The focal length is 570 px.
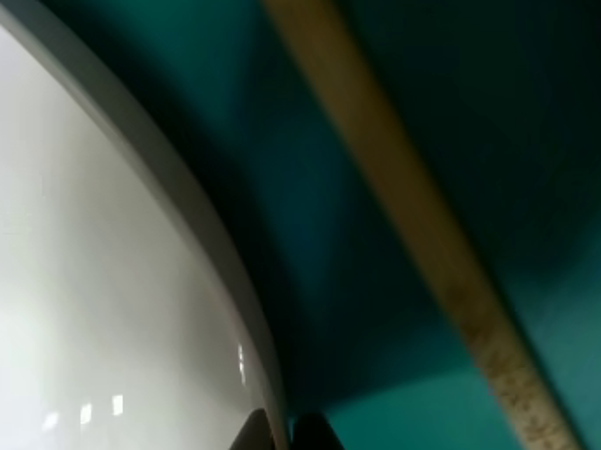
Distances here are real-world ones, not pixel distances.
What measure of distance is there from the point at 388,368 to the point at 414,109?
0.150 feet

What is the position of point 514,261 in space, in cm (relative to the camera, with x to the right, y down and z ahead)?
(3.1, 0.5, 8.4)

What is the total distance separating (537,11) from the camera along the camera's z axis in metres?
0.069

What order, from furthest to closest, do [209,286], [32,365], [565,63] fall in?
[32,365] → [209,286] → [565,63]

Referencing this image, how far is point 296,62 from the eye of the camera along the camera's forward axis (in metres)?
0.079

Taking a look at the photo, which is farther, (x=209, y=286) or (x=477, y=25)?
(x=209, y=286)

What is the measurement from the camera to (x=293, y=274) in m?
0.095

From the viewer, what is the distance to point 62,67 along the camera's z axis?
8.6cm

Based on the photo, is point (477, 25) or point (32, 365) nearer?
point (477, 25)

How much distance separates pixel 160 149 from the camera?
90 millimetres

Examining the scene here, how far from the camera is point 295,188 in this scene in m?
0.088

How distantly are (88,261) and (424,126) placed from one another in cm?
6.4

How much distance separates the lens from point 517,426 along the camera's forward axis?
97mm

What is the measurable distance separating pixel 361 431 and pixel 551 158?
0.061m

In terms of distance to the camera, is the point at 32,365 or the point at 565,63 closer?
the point at 565,63

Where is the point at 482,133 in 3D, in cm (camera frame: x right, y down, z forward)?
(2.4, -1.2, 7.7)

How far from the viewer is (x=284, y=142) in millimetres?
85

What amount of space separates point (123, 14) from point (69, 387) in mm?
78

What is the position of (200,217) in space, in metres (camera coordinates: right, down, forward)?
(-0.016, -0.001, 0.092)

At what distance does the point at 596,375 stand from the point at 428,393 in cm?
2.7

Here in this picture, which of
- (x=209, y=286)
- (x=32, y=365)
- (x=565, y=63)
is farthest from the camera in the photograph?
(x=32, y=365)

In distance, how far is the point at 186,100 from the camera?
0.283ft

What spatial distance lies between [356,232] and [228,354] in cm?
3.4
